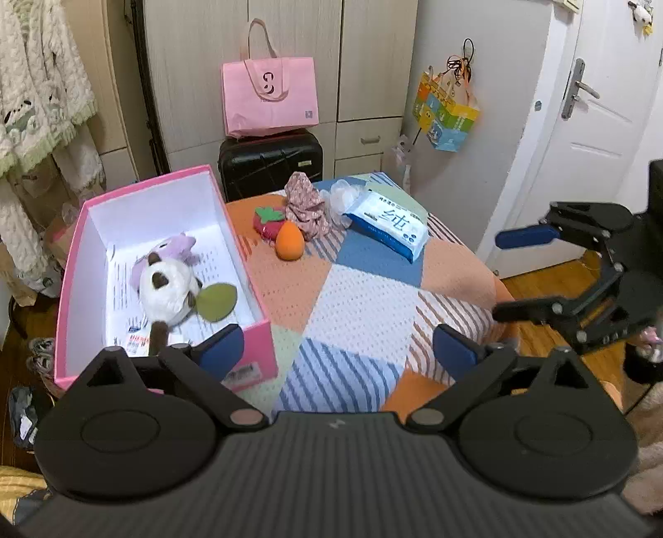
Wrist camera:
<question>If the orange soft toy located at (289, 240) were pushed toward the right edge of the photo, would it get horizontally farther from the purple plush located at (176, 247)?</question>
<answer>yes</answer>
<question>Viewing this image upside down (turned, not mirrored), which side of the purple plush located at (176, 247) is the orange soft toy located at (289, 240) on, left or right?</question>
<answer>left</answer>
